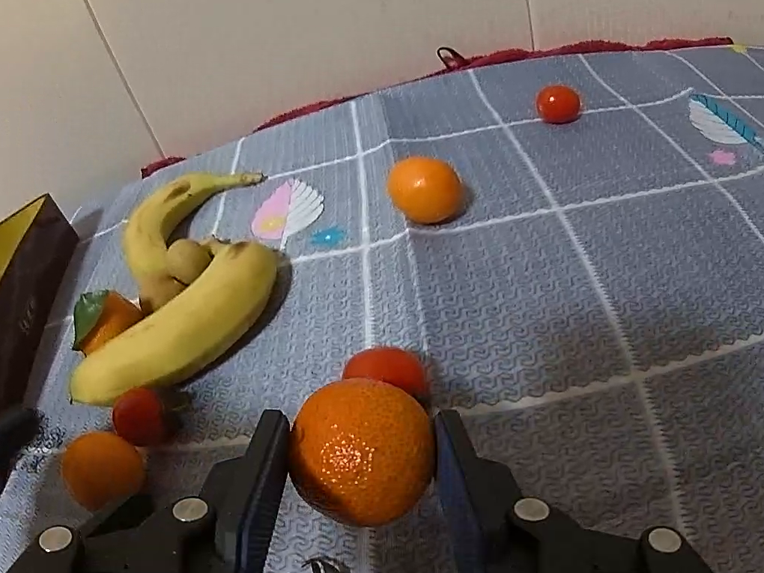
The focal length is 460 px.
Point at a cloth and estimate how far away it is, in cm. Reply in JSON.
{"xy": [632, 284], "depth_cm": 17.7}
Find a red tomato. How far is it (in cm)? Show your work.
Pixel: (391, 365)
Endpoints: (352, 358), (426, 377)
Size in pixels = sqrt((426 - 352)^2 + (377 - 358)^2) = 76 px
True size: about 2.7 cm
Distance = focal length * true size / size in pixels = 460 * 2.7 / 76 = 16.3 cm
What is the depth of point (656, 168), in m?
0.224
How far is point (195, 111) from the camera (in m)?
0.411
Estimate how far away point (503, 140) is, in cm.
28.1
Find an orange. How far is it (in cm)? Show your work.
Pixel: (362, 439)
Endpoints: (289, 452), (434, 452)
Size in pixels = 434 - 289 = 145 px
True size: about 3.6 cm
Distance = focal length * true size / size in pixels = 460 * 3.6 / 145 = 11.4 cm
